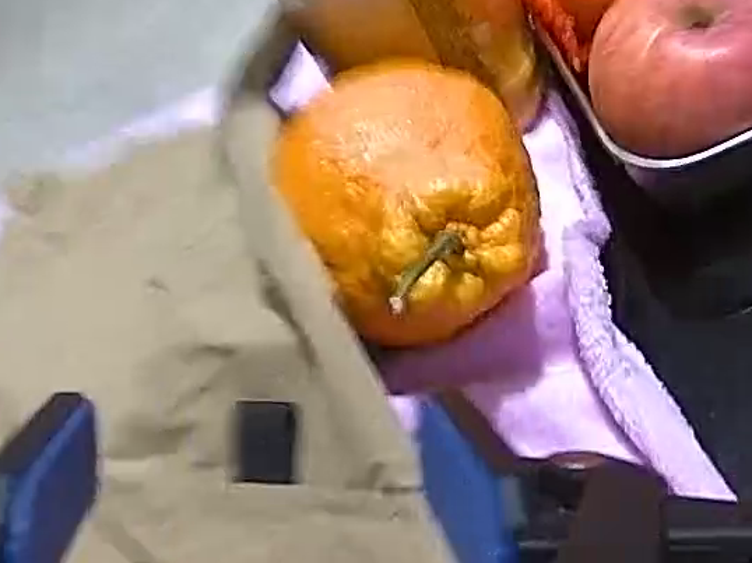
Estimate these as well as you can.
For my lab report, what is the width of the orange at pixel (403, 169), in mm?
Close to 73 mm.
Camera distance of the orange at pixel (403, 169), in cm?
Approximately 31.4 cm.
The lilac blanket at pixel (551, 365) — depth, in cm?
Its depth is about 32.2 cm.
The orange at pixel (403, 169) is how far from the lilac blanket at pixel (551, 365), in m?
Just about 0.081 m.
